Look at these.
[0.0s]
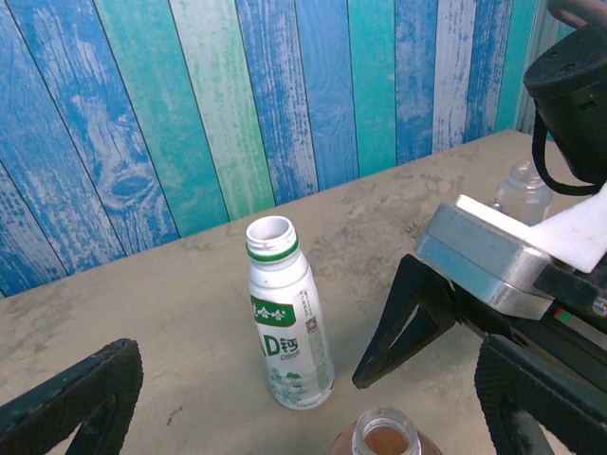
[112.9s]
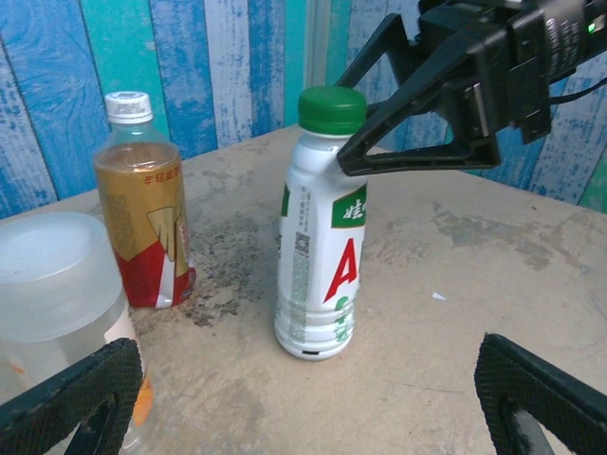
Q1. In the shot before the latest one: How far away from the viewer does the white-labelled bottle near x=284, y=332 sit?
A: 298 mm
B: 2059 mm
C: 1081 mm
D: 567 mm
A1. A

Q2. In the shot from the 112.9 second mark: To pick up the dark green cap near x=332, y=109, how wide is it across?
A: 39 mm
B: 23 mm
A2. A

